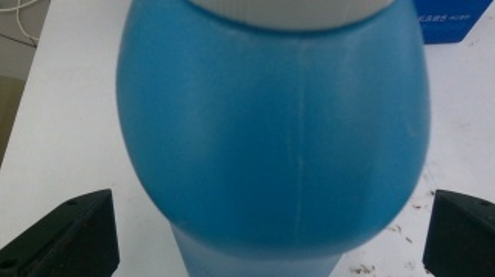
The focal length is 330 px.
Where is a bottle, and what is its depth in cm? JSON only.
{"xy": [275, 138], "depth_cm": 3.9}
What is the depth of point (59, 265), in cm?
6.6
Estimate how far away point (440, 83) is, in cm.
27.8
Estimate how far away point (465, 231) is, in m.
0.080
